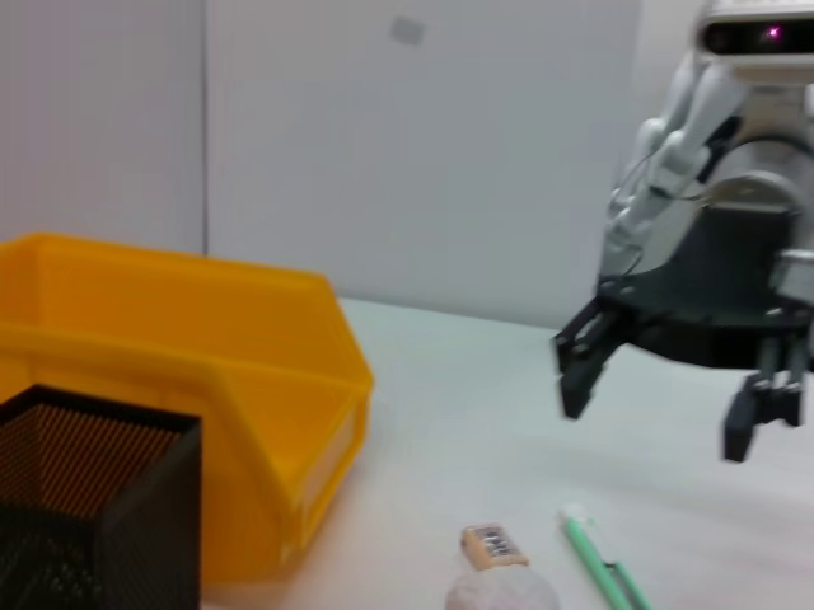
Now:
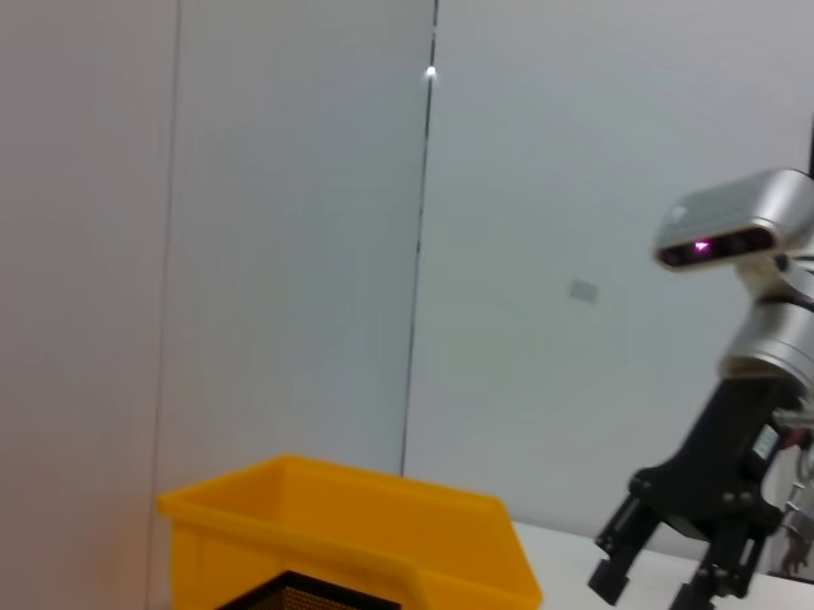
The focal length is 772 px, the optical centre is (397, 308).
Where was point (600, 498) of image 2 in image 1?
[428, 268]
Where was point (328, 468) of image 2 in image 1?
[102, 249]
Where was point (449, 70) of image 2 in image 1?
out of view
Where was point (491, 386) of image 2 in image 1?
[308, 150]
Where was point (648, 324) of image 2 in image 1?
[483, 71]
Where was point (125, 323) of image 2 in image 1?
out of view
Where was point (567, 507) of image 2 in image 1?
[394, 280]
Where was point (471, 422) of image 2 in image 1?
[286, 192]
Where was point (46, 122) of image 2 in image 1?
out of view
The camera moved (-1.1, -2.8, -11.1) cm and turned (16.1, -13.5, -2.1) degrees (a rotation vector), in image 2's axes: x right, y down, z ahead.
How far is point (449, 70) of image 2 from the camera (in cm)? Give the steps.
Same point in image 1: out of view, so can't triangulate
Depth ≈ 90.9 cm
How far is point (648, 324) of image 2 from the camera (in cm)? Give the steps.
Same point in image 1: (483, 71)
Lens distortion: small
Corrected for the turn = (483, 71) rotated by (-16.1, 13.5, 2.1) degrees = (673, 296)
Disparity in y = 296 - 324 = -28 px
Pixels from centre = 296 - 308 = -12 px
Depth = (focal length × move down - pixels from centre × move ahead) / disparity = (772 × (-2.8) - (-12) × (-11.1)) / (-28) = (-2161.6 - 133.2) / (-28) = -2294.8 / (-28) = 82.0 cm
